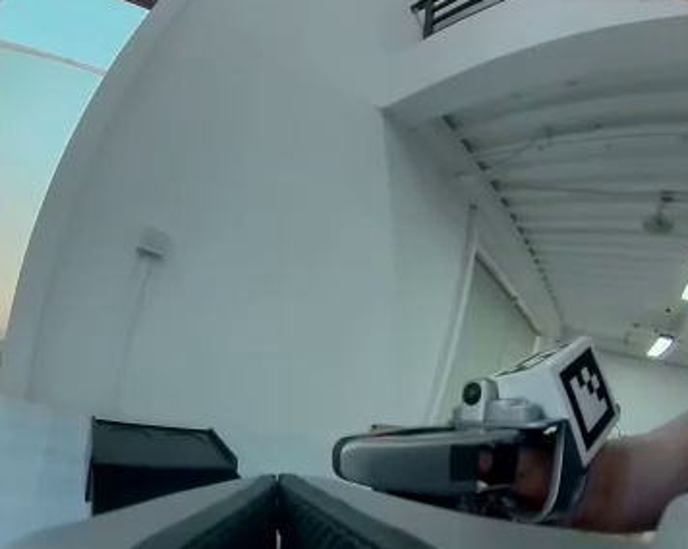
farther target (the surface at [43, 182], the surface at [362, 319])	the surface at [362, 319]
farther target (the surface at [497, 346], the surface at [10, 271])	the surface at [497, 346]
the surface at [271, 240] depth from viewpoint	1.146 m
